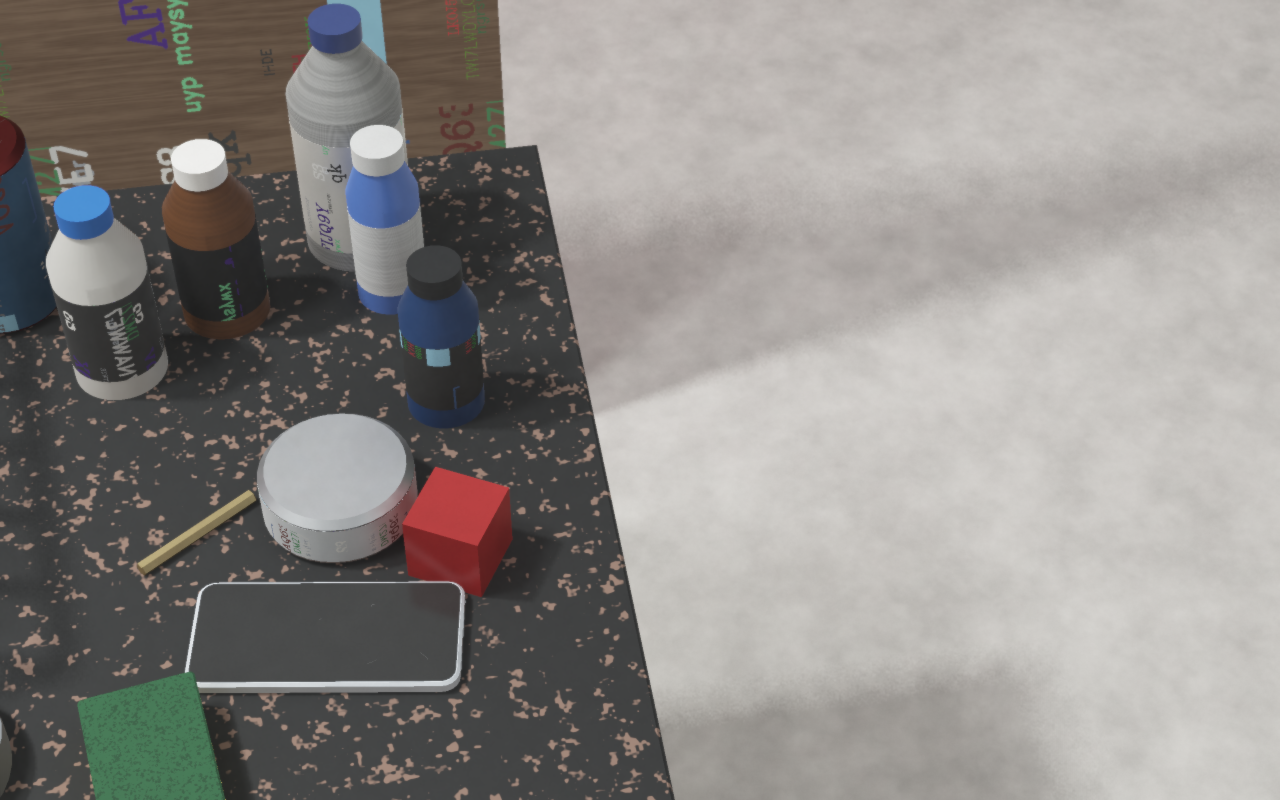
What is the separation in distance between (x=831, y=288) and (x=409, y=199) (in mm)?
1080

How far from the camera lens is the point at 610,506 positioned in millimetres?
1191

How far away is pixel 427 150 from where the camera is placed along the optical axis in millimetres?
1837

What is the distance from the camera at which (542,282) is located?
1.314 metres

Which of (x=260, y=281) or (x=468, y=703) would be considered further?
(x=260, y=281)

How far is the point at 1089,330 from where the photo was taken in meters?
2.226

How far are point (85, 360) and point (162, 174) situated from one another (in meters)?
0.613

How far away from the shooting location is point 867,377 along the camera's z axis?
217.8 cm

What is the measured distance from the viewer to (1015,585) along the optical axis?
199.3 cm

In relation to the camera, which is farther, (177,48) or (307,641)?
(177,48)

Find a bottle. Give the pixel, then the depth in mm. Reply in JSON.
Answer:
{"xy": [214, 244], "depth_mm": 1226}

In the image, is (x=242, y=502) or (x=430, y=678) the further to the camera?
(x=242, y=502)

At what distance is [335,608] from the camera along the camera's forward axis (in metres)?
1.130

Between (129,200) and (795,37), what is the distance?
4.400 feet

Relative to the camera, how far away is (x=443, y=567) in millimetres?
1139

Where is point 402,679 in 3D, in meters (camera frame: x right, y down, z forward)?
(-0.121, 0.143, 1.099)

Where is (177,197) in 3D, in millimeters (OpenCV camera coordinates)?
(-262, -115, 1218)

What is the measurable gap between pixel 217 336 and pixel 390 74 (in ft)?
0.611
